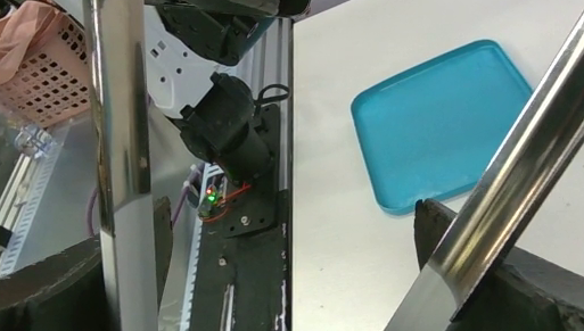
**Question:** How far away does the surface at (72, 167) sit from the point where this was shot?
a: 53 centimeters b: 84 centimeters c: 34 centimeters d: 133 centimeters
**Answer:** b

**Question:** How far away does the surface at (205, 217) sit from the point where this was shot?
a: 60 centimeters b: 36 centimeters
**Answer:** a

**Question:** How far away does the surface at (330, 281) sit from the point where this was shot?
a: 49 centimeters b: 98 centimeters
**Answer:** a

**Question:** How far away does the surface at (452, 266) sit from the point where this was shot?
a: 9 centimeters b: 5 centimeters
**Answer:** a

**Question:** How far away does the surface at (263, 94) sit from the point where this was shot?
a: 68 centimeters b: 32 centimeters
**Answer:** a

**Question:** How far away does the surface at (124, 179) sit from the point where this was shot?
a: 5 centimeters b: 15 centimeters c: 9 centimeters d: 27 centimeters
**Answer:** c

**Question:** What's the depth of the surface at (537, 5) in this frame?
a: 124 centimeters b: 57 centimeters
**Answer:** b

